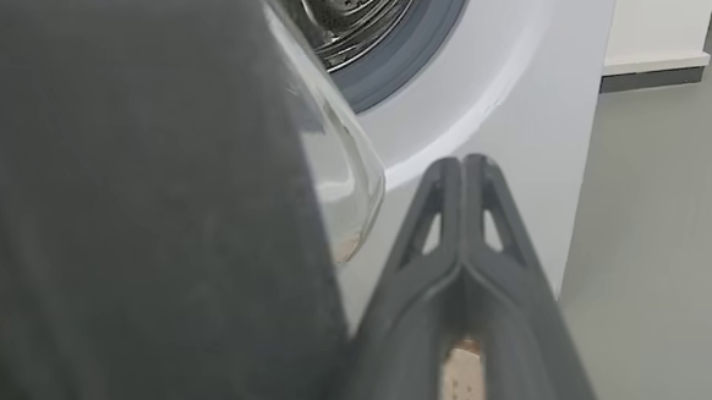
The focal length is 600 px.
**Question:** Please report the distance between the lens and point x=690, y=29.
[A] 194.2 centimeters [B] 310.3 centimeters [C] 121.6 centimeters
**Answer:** C

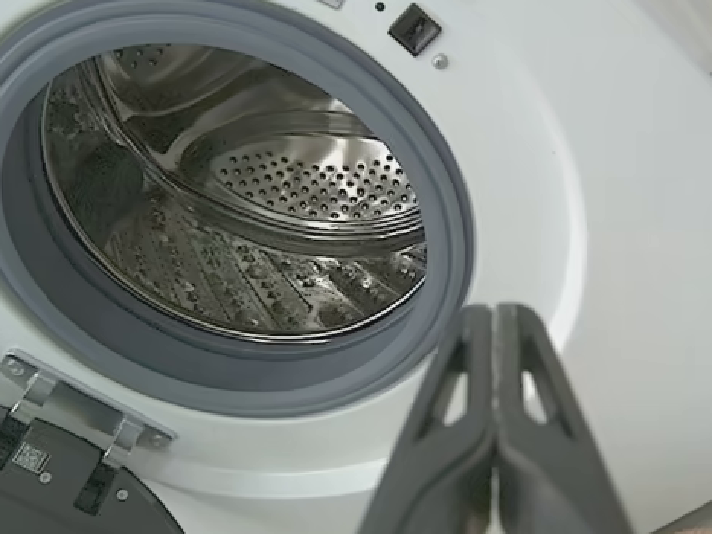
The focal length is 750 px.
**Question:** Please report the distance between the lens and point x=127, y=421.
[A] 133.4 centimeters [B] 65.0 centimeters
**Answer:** B

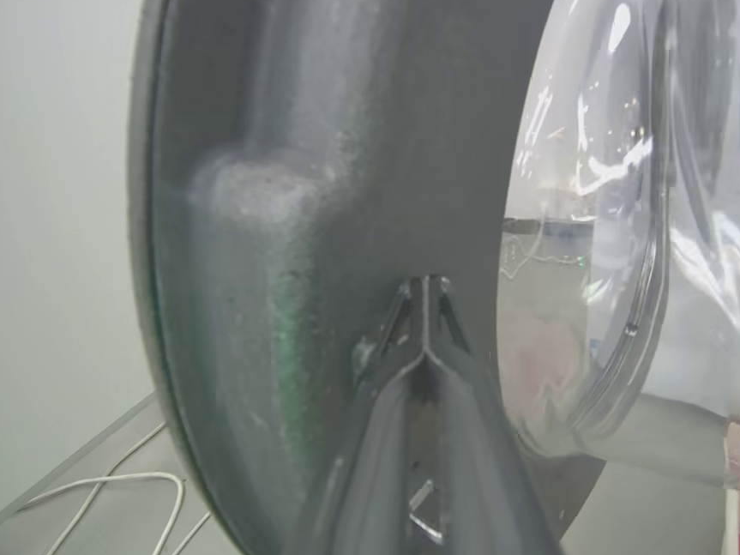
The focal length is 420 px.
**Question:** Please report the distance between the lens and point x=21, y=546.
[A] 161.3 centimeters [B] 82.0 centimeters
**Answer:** B

